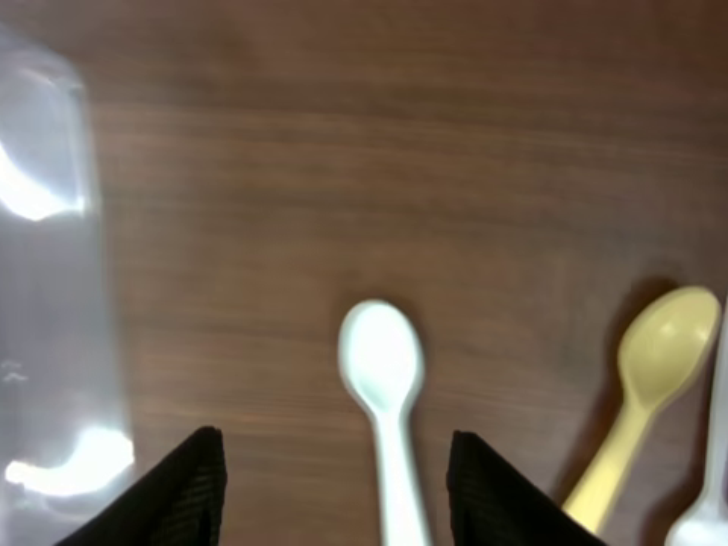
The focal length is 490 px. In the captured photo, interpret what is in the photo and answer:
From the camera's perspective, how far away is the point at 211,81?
205mm

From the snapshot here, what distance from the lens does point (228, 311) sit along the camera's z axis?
226 mm

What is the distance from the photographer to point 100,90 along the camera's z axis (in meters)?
0.205

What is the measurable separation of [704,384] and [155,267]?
257 mm

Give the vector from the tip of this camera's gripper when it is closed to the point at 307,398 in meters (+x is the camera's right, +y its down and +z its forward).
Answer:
(-0.022, 0.025, 0.140)

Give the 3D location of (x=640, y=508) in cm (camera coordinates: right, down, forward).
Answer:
(13.4, 11.4, 24.5)

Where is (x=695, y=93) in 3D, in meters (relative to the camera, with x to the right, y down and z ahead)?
(0.134, -0.073, 0.206)

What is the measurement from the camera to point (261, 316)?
22.6cm

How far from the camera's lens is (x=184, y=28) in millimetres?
200

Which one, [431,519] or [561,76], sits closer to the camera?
[561,76]

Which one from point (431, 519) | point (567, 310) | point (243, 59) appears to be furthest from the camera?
point (431, 519)

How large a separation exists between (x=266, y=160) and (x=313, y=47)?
0.050 m

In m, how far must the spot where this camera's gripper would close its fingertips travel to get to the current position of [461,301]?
0.141

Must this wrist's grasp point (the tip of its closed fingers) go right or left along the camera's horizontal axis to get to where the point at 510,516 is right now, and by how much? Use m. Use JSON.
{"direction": "right", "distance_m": 0.024}

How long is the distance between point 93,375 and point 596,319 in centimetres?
23.9

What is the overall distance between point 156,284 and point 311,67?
119mm

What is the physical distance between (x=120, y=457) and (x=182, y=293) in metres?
0.095

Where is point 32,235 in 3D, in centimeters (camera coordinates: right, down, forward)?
(-15.5, -1.7, 21.9)

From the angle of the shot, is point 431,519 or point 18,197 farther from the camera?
point 431,519

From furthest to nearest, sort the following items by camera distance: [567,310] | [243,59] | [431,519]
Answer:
1. [431,519]
2. [567,310]
3. [243,59]

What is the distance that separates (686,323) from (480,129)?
0.390ft

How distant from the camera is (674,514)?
24.6cm

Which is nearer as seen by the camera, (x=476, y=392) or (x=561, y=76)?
(x=561, y=76)

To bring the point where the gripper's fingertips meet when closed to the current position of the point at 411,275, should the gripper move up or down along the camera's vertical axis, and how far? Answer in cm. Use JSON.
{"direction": "up", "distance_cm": 3.3}

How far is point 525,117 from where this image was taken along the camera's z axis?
8.18 inches

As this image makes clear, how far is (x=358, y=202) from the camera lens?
0.707 feet

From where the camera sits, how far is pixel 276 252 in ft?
0.722
